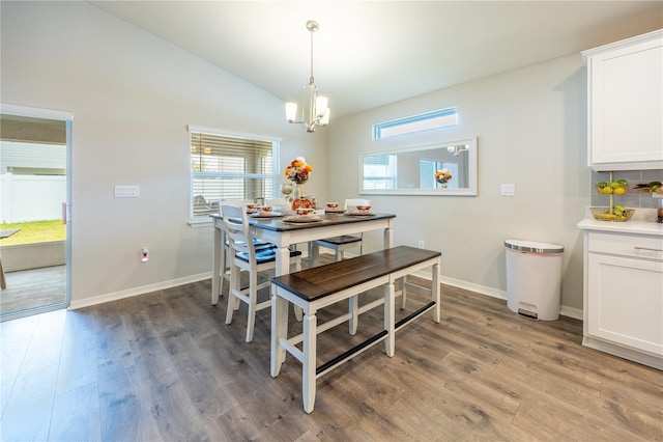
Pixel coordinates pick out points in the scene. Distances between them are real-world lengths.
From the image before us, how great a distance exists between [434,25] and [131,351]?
11.6 feet

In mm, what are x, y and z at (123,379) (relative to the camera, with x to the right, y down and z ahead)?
(-1290, 981, 1734)

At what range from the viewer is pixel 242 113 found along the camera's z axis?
386 cm

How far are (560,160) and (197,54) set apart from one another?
13.5 feet

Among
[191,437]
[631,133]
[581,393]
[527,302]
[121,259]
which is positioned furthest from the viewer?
[121,259]

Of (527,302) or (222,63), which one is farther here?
(222,63)

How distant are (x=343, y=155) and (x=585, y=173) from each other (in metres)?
3.07

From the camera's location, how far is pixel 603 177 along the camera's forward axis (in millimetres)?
2350

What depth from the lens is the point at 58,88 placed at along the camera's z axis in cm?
263

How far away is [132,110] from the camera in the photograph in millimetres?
3031

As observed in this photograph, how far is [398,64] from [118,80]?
297cm

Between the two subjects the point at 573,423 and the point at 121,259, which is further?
the point at 121,259

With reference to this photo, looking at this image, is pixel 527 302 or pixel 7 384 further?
pixel 527 302

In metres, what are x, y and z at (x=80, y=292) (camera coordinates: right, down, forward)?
(-2.54, 0.72, 2.82)

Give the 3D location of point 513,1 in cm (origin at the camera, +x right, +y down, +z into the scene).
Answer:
(133, -160, 204)

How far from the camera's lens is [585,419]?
4.65 ft

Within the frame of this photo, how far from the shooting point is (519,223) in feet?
9.34

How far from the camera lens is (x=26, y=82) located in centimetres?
249

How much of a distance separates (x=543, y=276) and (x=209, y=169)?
3898mm

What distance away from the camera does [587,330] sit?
2039 millimetres

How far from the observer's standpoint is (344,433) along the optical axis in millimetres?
1349

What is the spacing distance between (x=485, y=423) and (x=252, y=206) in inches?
96.1

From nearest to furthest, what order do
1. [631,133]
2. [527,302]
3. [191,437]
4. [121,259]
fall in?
[191,437] < [631,133] < [527,302] < [121,259]
